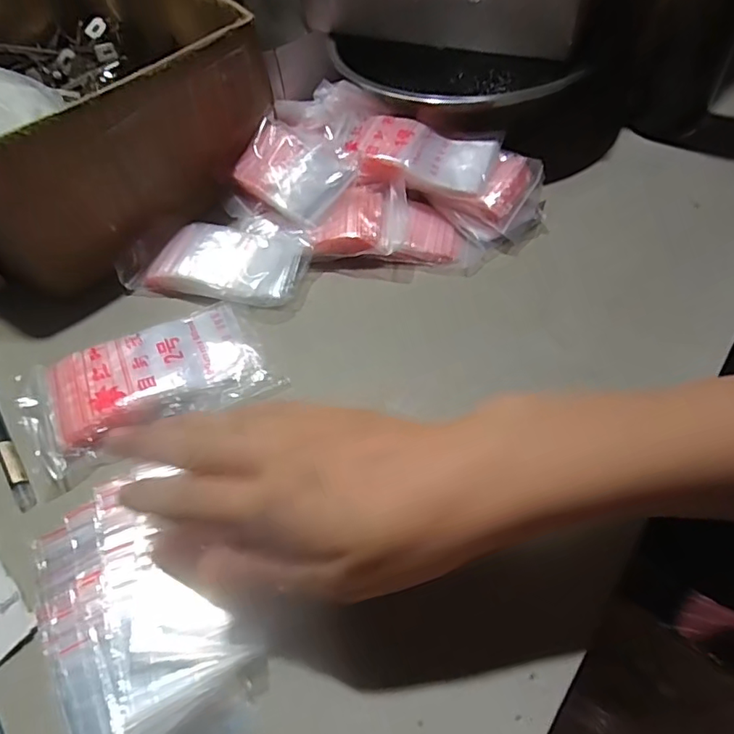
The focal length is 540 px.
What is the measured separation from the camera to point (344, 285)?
0.404 meters

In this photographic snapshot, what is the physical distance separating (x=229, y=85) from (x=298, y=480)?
0.351 metres

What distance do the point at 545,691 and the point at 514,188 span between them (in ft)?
1.076

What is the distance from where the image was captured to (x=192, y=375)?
0.345 meters

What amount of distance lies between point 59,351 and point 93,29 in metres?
0.421

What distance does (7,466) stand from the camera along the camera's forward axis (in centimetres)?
32.3

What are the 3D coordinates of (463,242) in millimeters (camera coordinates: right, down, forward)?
(72, -94, 410)

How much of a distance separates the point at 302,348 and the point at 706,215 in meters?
0.327

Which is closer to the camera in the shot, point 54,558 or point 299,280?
point 54,558

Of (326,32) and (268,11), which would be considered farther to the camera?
(268,11)

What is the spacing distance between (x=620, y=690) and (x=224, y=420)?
0.299 m

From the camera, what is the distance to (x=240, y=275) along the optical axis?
39.5cm

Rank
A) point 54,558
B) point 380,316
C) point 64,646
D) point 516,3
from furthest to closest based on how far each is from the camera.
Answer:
point 516,3 → point 380,316 → point 54,558 → point 64,646

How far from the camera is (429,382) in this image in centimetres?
33.6

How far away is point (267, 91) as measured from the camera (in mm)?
463

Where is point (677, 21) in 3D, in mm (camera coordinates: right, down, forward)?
(252, -281, 443)

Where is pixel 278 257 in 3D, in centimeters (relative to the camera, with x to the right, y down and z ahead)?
(-6.5, -8.0, 40.1)

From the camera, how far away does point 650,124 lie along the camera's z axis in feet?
1.639

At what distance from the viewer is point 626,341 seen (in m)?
0.346

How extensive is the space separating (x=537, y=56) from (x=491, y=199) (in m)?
0.144

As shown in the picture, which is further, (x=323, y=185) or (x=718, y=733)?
(x=323, y=185)

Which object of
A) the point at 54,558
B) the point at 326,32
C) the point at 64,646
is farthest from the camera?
the point at 326,32

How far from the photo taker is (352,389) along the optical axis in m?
0.341
